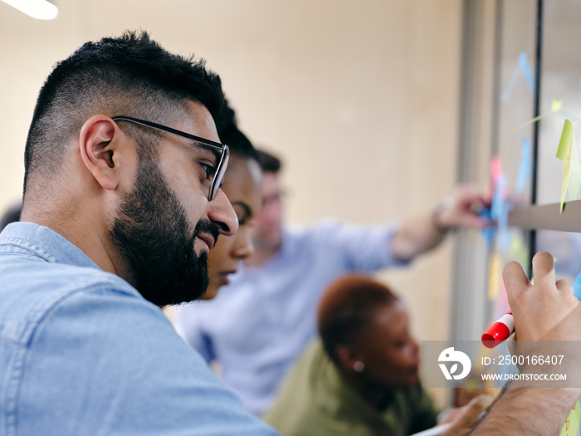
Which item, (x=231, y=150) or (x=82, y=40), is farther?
(x=82, y=40)

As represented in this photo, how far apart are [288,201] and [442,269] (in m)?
0.76

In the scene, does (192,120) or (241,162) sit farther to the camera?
(241,162)

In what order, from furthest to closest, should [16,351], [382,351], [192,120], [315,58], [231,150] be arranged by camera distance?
1. [315,58]
2. [382,351]
3. [231,150]
4. [192,120]
5. [16,351]

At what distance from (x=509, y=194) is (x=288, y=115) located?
4.38ft

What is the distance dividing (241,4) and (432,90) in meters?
0.95

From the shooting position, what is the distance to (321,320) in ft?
4.22

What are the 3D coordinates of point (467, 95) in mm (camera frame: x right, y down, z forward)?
(696, -482, 1929)

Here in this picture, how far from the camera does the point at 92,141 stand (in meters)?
0.61

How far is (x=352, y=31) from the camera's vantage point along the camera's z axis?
7.36ft

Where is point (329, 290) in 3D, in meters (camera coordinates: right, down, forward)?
(0.10, 0.19, 1.29)

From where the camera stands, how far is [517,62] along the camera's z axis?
3.65 feet

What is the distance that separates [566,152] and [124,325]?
543 millimetres

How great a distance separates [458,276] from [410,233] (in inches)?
19.0

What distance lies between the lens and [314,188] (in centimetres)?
229

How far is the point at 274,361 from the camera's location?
5.65ft

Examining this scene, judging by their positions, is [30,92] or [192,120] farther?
[30,92]

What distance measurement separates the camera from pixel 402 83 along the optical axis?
2.21 meters

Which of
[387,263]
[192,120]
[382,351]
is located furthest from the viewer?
[387,263]

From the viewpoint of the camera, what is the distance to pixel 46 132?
66cm

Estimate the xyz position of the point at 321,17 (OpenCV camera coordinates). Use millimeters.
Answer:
(143, -916, 2250)

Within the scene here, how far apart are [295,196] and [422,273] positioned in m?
0.67

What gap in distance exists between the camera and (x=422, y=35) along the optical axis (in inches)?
85.1
